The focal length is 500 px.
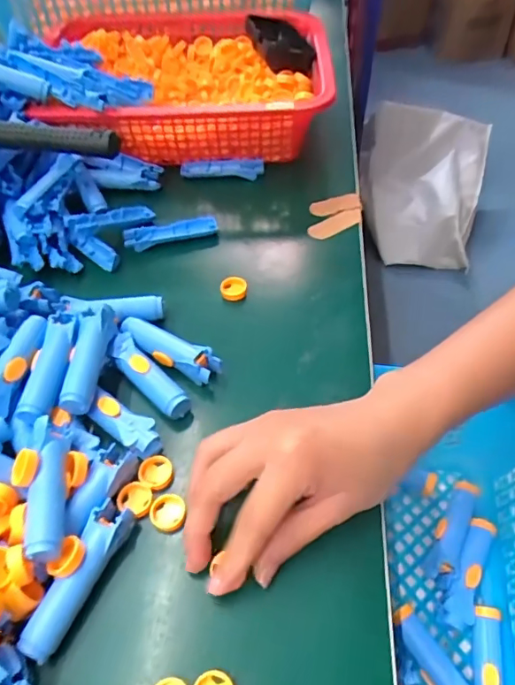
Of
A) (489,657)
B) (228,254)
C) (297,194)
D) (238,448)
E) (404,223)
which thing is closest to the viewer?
(238,448)

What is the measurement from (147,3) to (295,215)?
0.276 meters

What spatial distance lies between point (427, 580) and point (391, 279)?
1242 millimetres

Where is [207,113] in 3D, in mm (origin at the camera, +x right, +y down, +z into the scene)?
(-41, -186, 420)

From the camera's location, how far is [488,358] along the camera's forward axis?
1.022 ft

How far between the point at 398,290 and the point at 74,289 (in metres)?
1.280

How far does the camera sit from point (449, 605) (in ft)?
1.090

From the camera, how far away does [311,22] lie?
1.660 ft

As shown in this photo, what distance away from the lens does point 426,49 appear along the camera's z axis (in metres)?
2.335

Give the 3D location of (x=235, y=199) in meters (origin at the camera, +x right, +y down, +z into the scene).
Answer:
(-0.021, -0.136, 0.487)

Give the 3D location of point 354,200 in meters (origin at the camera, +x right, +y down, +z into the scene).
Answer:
(0.087, -0.127, 0.456)

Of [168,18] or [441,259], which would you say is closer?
[168,18]

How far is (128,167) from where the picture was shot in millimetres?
463

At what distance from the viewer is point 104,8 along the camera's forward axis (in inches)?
21.36

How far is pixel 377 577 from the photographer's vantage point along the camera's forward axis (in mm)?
260

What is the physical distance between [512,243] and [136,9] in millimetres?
1547

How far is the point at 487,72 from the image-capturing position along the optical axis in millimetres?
2158

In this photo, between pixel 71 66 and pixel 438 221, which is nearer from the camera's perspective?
pixel 71 66

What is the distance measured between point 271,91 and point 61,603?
1.416 feet

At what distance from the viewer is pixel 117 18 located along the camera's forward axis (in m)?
0.549

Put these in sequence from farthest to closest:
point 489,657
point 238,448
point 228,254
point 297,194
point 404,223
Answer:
point 404,223 > point 297,194 > point 228,254 > point 489,657 > point 238,448

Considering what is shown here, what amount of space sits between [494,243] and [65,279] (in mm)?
1636

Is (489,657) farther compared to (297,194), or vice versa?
(297,194)
